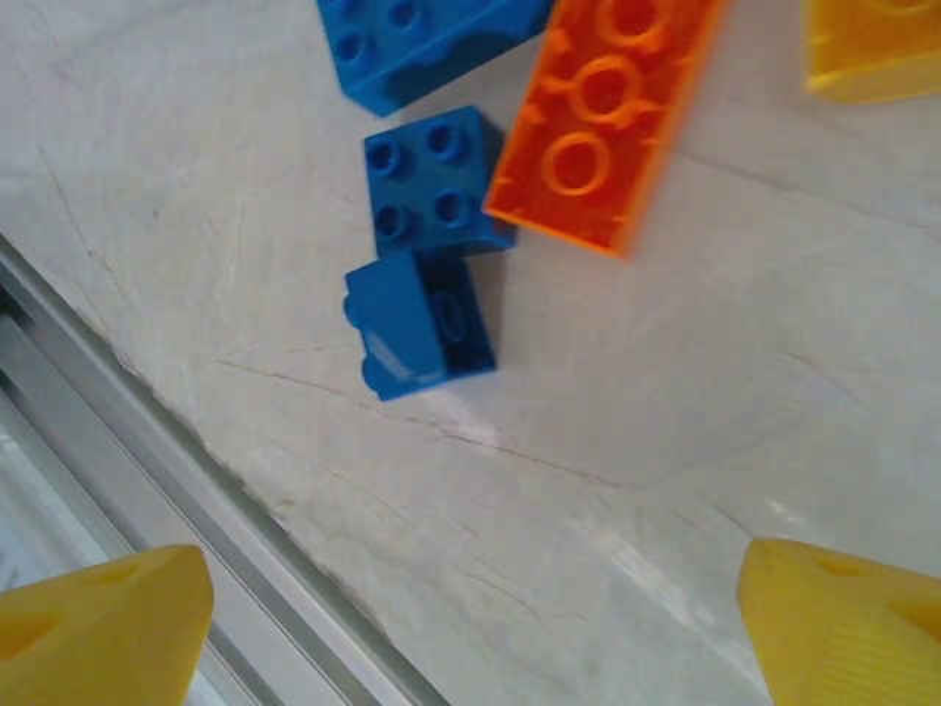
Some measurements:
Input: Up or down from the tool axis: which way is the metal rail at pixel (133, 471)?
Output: down
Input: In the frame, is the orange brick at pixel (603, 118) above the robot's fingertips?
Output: yes
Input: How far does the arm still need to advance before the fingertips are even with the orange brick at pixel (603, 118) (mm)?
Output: ~61 mm
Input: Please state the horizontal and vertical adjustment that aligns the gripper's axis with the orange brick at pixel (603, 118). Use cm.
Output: 2.7 cm to the right; 6.4 cm up
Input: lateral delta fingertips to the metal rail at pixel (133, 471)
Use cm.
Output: 12.3 cm to the left
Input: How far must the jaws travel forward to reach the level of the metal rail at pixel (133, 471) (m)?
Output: ~0.101 m
